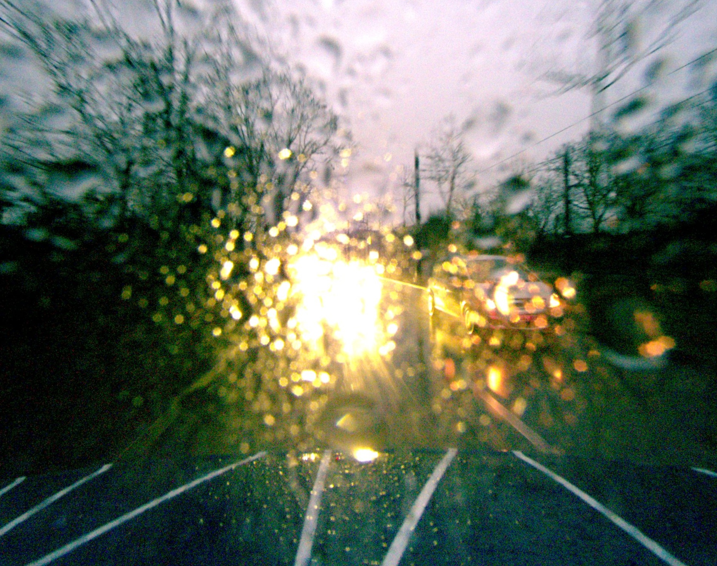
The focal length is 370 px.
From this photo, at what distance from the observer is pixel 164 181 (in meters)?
13.3

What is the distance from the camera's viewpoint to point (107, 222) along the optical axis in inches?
403

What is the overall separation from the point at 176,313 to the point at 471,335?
643 cm

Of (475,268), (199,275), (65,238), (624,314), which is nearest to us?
(475,268)

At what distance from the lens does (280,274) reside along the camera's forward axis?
29071mm

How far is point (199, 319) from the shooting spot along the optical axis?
27.0ft

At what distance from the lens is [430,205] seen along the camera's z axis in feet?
162

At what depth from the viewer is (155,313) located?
7.25 metres

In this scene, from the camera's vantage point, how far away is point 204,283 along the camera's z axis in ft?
38.1

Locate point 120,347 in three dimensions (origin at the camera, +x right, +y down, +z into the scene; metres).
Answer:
(-3.60, 0.97, 5.35)

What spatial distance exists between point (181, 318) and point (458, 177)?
46.6 ft

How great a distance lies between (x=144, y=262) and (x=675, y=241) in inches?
1540

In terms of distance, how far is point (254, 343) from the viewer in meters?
7.60

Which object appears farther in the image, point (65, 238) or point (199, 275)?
point (199, 275)

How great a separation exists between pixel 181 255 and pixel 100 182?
14.6 ft

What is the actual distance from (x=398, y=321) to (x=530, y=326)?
3526 millimetres

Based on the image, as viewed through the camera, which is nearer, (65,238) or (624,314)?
(65,238)

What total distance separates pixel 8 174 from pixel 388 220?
33.8 metres

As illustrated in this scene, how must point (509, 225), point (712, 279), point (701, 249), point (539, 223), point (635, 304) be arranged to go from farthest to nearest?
1. point (539, 223)
2. point (509, 225)
3. point (701, 249)
4. point (712, 279)
5. point (635, 304)

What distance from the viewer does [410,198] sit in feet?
91.0

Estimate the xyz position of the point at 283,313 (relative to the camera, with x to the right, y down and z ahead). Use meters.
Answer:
(-2.56, 1.00, 12.27)

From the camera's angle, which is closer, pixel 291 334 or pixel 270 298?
pixel 291 334

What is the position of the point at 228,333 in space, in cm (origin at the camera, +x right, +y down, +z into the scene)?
(-271, 104, 745)
